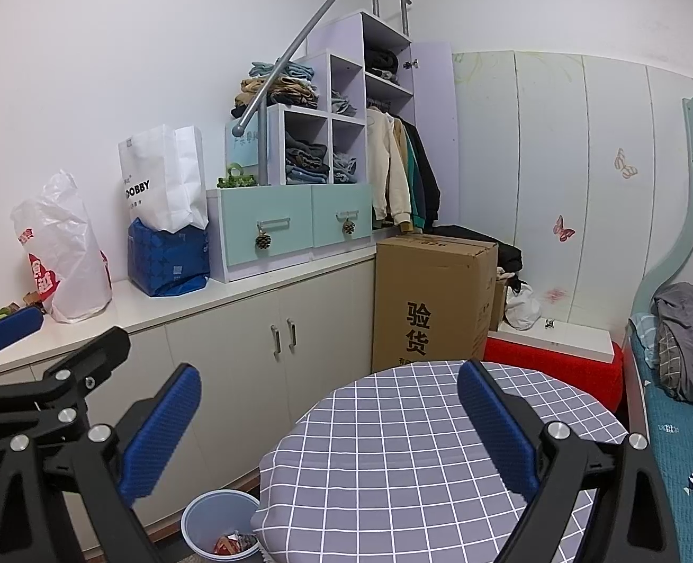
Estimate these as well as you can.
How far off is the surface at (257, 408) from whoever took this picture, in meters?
The depth is 1.014 m.
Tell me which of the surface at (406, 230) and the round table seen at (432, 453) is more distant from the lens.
The surface at (406, 230) is the farther one.
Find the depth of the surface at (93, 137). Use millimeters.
About 798 mm.
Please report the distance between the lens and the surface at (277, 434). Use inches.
It's about 43.8 in away.
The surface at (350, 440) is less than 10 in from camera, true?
No.
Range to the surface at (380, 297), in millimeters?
Approximately 1372 mm.
